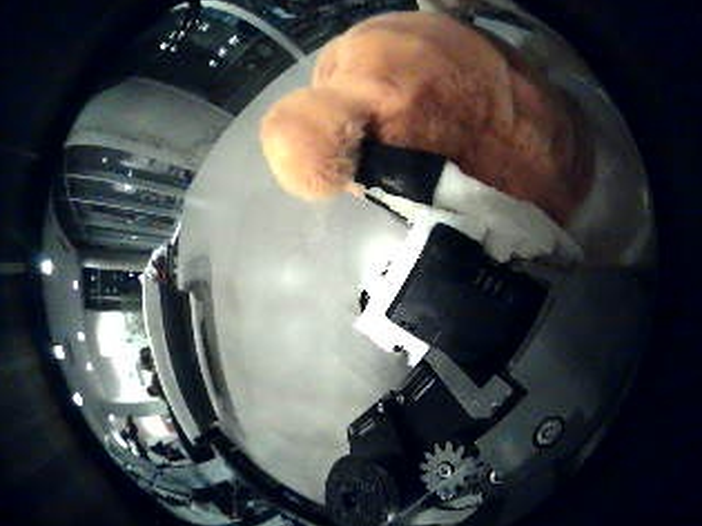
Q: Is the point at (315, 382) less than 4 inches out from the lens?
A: No.
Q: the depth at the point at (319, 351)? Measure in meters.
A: 0.131 meters.
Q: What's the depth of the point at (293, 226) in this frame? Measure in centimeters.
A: 15.3 centimeters.
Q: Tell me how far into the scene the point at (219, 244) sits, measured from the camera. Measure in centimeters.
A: 23.9 centimeters.
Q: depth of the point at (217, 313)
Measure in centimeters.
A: 23.6 centimeters.
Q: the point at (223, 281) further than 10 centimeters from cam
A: Yes.
